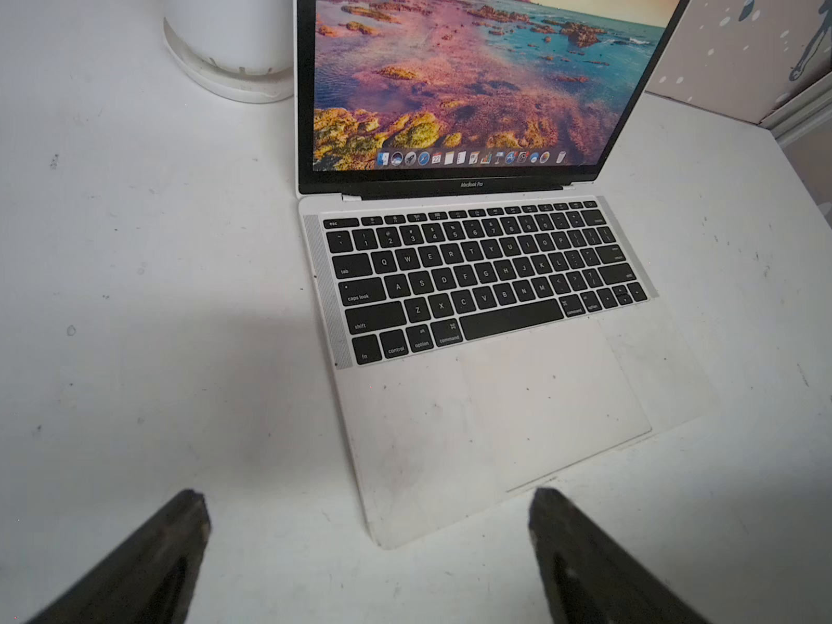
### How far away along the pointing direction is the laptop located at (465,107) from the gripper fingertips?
Approx. 0.217 m

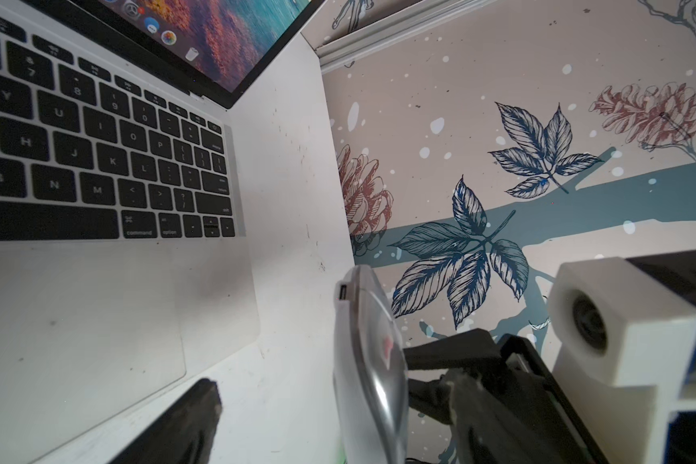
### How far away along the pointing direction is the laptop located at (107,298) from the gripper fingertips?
Approx. 0.060 m

